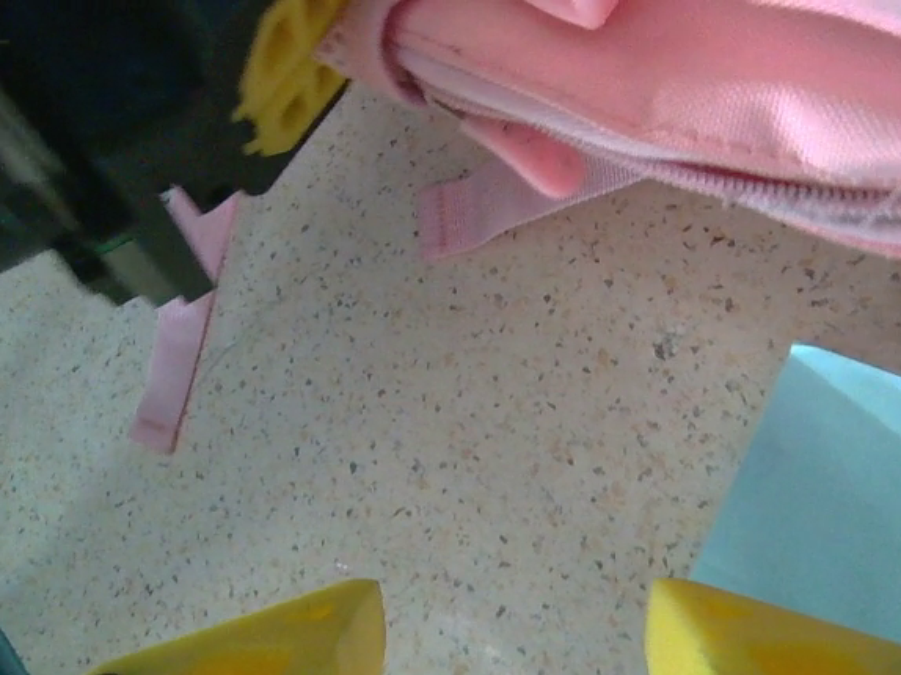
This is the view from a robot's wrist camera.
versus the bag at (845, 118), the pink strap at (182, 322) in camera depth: farther
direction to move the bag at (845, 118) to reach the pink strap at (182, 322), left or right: left
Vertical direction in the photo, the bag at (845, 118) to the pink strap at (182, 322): down.
